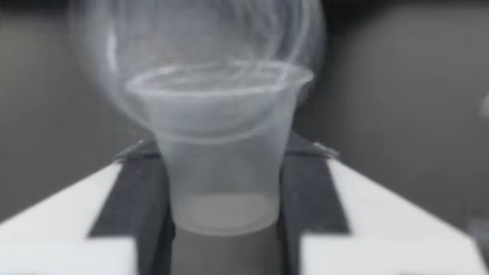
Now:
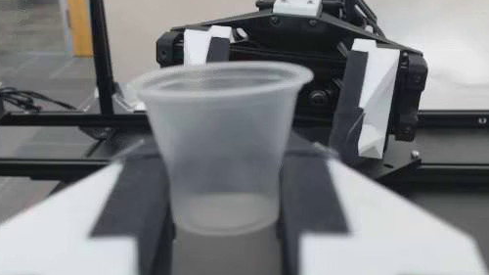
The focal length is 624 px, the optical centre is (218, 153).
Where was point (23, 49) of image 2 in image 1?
out of view
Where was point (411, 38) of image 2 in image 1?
out of view
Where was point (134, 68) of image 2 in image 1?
out of view
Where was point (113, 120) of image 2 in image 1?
out of view
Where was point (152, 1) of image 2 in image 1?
out of view
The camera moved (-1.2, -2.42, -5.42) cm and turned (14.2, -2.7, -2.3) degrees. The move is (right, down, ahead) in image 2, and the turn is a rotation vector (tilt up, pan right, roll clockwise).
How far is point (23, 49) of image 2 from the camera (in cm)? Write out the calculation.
In image 1: out of view, so can't triangulate
Estimated depth ≈ 427.6 cm
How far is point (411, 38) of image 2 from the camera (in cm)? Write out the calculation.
In image 1: out of view, so can't triangulate
Estimated depth ≈ 96.0 cm
